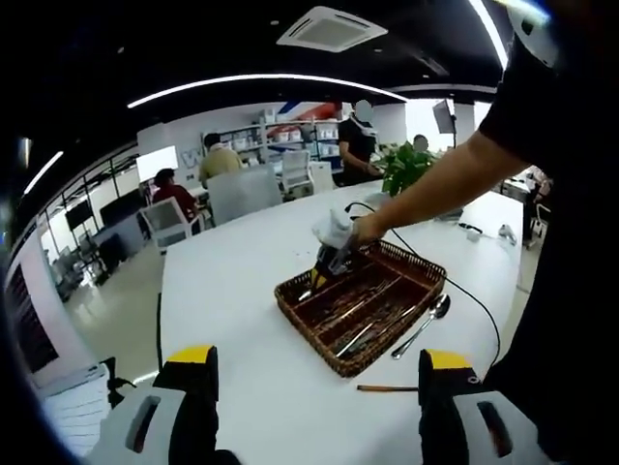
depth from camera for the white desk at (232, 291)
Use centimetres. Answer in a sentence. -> Measured from the camera, the white desk at (232, 291) is 50.7 centimetres away.
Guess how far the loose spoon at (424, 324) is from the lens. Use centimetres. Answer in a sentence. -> Relative to the camera, the loose spoon at (424, 324) sits at a depth of 37.0 centimetres.
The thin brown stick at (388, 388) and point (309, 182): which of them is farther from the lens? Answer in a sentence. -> When the thin brown stick at (388, 388) and point (309, 182) are compared by camera distance, the farther is point (309, 182).
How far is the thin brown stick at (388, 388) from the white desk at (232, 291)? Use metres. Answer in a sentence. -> A straight line from the thin brown stick at (388, 388) to the white desk at (232, 291) would be 0.440 metres long.
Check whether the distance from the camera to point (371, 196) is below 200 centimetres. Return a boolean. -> True
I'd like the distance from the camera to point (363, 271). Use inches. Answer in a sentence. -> The range from the camera to point (363, 271) is 19.7 inches.
